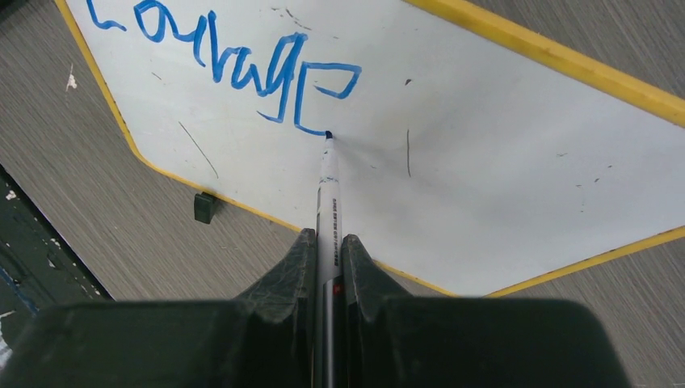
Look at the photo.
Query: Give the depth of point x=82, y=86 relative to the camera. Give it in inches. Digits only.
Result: 11.6
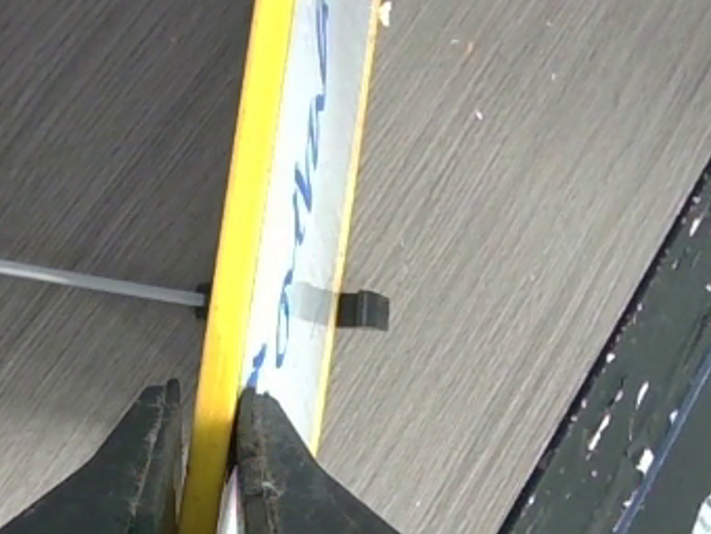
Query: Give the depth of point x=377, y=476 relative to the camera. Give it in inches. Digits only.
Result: 14.9
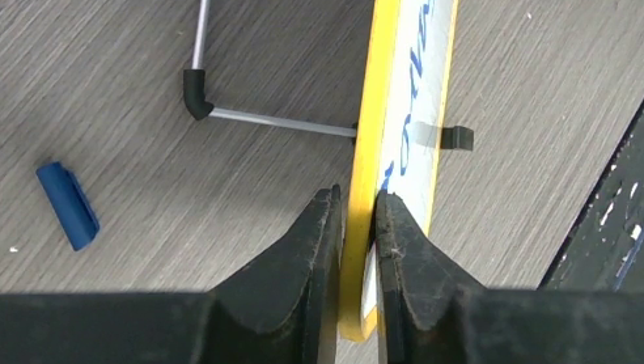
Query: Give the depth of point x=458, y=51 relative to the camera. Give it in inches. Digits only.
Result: 14.0
